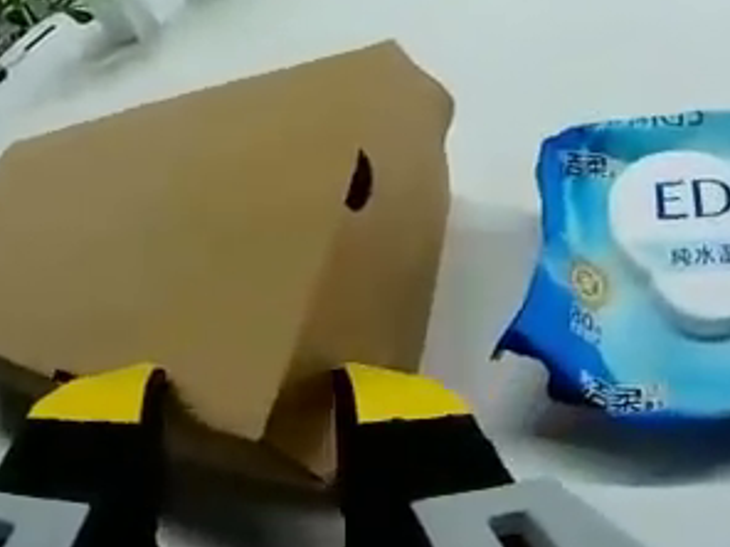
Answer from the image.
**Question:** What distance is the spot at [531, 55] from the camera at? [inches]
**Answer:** 11.6

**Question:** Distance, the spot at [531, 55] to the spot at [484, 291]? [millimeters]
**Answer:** 167

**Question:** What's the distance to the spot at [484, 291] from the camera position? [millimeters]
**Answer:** 219

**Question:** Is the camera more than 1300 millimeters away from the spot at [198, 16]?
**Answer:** Nope.

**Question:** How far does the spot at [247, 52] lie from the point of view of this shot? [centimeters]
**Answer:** 46.0

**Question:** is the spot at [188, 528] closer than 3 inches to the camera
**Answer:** Nope.

